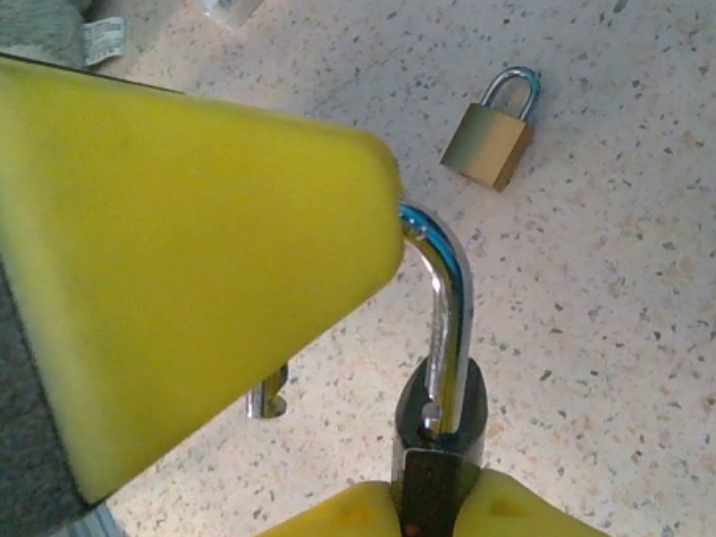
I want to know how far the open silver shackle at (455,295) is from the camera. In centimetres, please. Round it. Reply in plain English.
Looking through the camera, the open silver shackle at (455,295) is about 7 centimetres away.
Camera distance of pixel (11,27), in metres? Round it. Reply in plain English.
In camera coordinates, pixel (11,27) has a depth of 0.35 metres.
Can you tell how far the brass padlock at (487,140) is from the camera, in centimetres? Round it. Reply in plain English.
The brass padlock at (487,140) is at a depth of 21 centimetres.
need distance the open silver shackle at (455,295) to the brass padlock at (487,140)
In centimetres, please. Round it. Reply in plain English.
Measured point to point, the open silver shackle at (455,295) and the brass padlock at (487,140) are 15 centimetres apart.
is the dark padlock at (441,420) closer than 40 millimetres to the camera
No.
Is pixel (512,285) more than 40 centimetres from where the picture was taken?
No.
